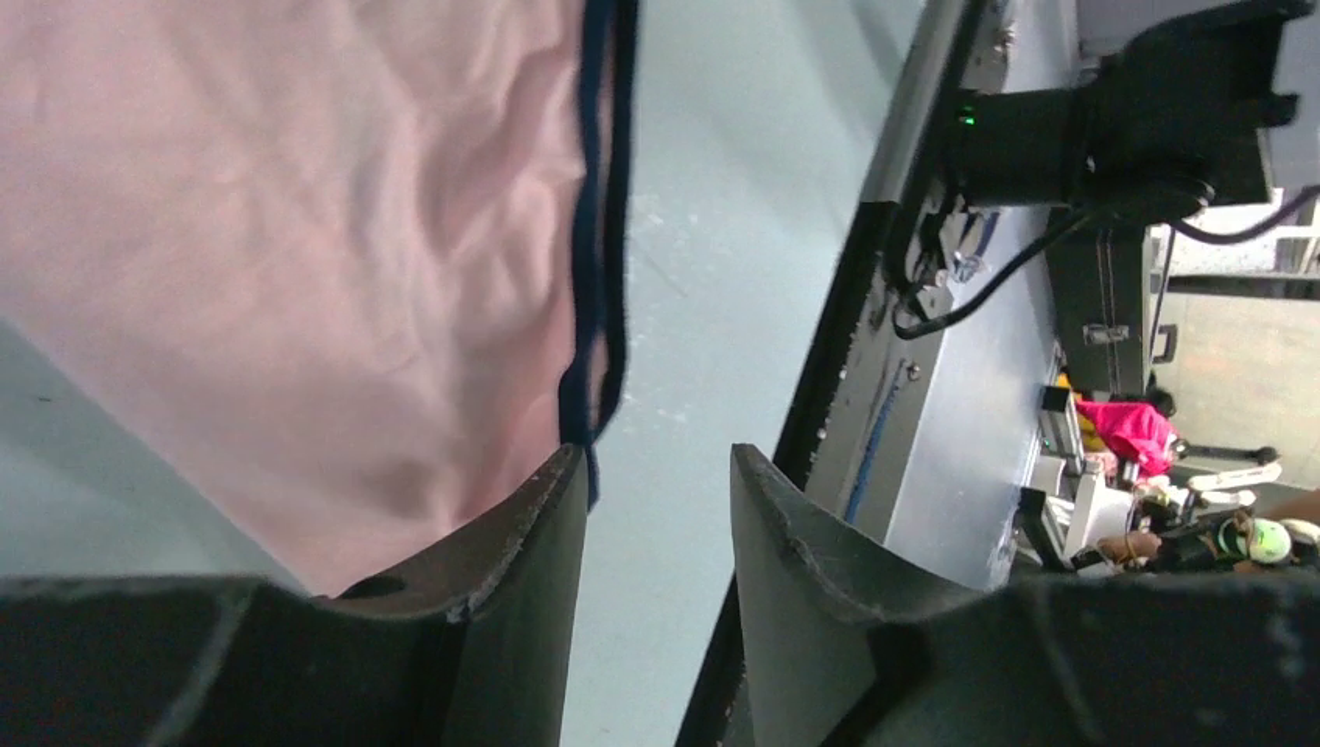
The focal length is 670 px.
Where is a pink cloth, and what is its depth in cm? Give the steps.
Location: (1133, 428)
Opposite edges: (1107, 403), (1170, 466)
Apparent size = sqrt((1170 - 1107)^2 + (466 - 403)^2) = 89 px
Actual size ≈ 28.3 cm
Depth = focal length * actual size / apparent size = 670 * 28.3 / 89 = 213.0 cm
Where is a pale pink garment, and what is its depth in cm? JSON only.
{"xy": [290, 164], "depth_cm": 12.9}
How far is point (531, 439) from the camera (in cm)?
18.6
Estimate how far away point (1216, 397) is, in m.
3.969
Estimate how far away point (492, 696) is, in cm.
6.7
